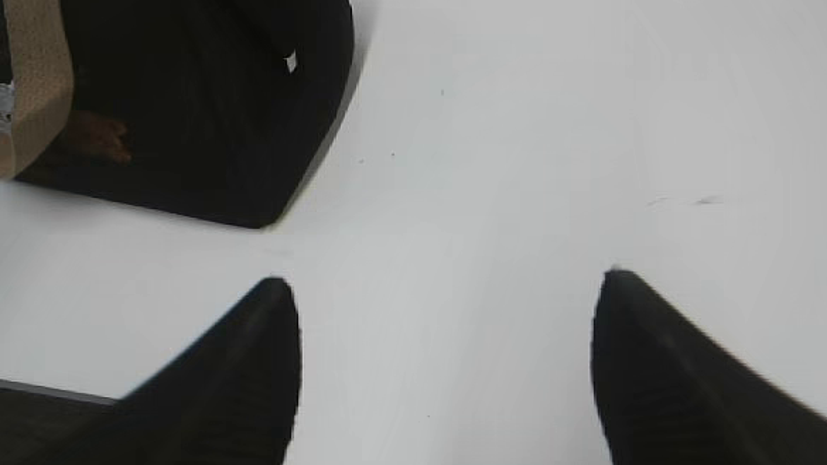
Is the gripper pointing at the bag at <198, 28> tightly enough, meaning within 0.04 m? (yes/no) No.
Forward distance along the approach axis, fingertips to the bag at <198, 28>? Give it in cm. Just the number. 22.2
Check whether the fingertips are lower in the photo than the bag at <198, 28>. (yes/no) Yes.
